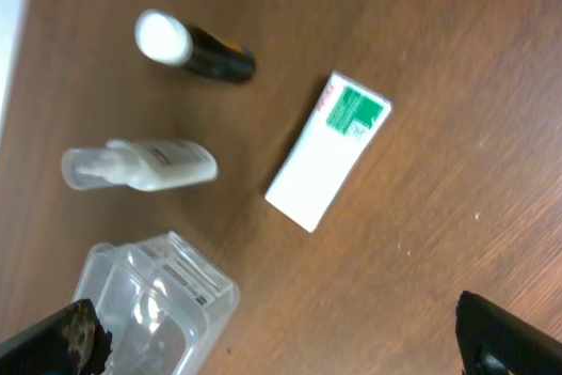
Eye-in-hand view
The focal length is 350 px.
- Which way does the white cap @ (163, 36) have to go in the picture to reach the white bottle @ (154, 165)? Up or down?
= down
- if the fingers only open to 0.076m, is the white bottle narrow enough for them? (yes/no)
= Yes
